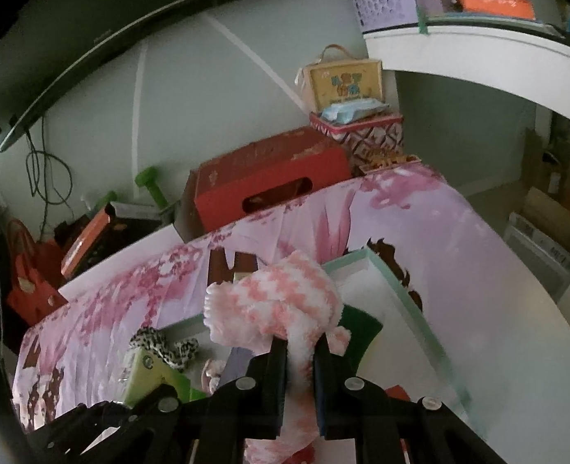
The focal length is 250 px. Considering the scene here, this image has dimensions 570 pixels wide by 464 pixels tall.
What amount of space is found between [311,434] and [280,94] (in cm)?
74.6

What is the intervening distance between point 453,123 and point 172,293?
1.09m

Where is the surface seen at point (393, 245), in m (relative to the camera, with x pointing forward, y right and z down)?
(0.299, 0.137, 0.014)

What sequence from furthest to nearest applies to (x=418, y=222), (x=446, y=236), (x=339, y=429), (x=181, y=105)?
(x=181, y=105) → (x=418, y=222) → (x=446, y=236) → (x=339, y=429)

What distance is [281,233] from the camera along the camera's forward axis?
1.262ft

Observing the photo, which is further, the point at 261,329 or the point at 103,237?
the point at 103,237

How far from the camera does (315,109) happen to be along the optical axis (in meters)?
0.61

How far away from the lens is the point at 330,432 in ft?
0.18

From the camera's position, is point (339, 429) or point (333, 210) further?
point (333, 210)

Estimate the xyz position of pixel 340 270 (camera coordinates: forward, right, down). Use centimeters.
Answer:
(27.7, 6.3, 4.2)

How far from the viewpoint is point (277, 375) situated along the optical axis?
0.08 metres

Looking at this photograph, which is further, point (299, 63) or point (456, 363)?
point (299, 63)

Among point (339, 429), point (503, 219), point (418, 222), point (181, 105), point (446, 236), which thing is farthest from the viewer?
point (503, 219)

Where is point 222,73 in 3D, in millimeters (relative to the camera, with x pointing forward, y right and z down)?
(581, -172, -441)

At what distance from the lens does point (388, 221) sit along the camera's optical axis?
0.34m

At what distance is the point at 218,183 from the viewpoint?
1.726 ft

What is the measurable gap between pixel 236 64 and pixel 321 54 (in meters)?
0.23

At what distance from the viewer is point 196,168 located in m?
0.71

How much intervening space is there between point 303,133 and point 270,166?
214 millimetres

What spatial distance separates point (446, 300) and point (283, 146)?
1.639 ft

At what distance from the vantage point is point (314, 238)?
356 millimetres

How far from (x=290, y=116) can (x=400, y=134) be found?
0.31 metres

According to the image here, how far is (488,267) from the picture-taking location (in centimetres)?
23.0
